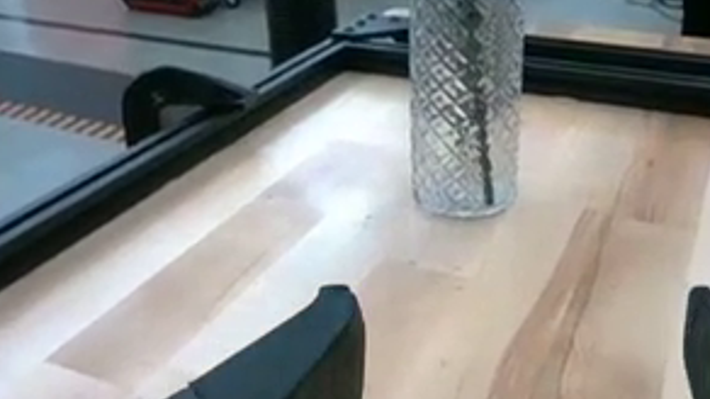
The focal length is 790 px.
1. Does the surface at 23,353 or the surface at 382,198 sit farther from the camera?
The surface at 382,198
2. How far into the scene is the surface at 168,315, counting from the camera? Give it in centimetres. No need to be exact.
33 cm
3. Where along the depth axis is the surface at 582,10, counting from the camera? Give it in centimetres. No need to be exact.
337 cm
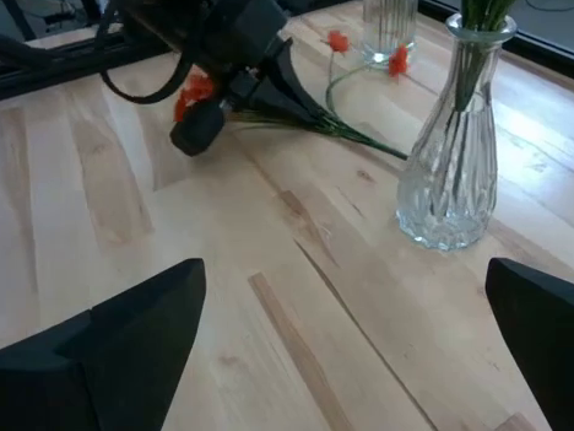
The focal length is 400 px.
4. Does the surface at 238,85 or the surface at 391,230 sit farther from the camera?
The surface at 238,85
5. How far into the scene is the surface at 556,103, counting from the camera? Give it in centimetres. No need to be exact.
37 cm
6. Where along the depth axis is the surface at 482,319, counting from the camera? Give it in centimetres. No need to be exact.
23 cm
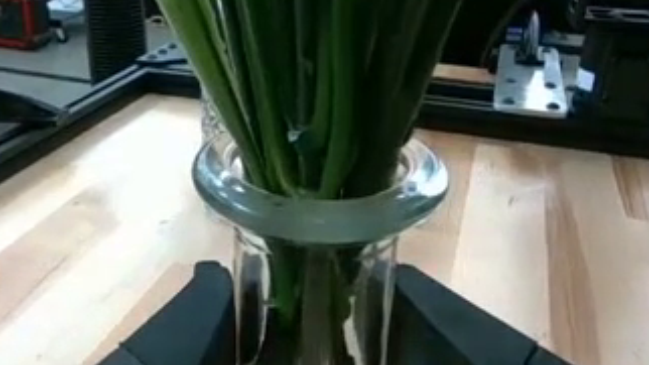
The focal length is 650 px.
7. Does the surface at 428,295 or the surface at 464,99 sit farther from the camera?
The surface at 464,99
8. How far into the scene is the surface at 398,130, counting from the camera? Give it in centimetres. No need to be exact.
8 cm
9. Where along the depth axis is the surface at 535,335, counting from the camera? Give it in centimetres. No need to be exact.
29 cm
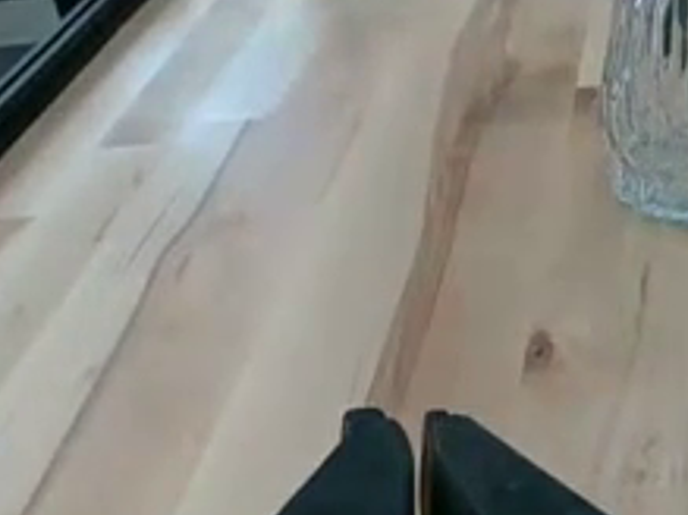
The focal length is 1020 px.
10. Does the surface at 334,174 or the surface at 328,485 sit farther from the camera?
The surface at 334,174
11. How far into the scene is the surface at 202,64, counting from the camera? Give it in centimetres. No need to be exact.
53 cm
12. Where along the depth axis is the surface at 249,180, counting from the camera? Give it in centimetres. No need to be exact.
42 cm
